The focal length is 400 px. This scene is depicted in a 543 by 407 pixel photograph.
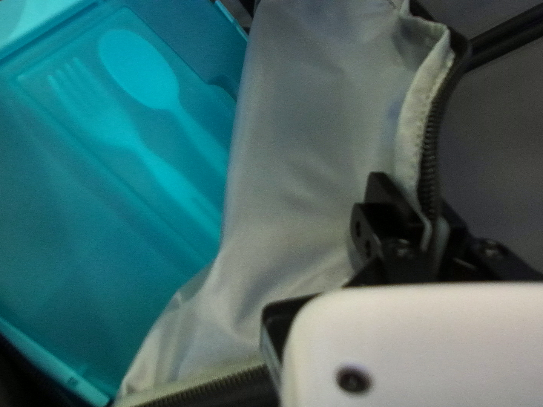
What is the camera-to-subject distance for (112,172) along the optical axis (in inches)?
8.00

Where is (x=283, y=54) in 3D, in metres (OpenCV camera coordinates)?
(0.006, -0.082, 0.218)

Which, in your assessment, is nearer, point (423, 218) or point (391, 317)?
point (391, 317)

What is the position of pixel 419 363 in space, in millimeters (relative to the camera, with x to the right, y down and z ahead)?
(24, 27, 68)

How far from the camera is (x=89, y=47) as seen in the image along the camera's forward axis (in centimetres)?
20.7

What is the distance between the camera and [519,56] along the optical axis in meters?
0.604

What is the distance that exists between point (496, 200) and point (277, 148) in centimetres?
56.9

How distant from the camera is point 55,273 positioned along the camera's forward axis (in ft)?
0.606

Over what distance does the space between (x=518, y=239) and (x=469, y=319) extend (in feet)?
2.137

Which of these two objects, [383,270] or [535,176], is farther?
[535,176]

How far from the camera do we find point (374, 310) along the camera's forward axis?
7.7cm

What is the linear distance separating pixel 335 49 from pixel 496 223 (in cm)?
55.1

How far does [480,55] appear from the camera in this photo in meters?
0.629

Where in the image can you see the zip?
(433,150)

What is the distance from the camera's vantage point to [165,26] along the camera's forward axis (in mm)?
240

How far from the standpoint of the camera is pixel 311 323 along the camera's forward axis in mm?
76

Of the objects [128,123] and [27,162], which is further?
[128,123]

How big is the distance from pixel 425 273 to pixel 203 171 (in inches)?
6.13
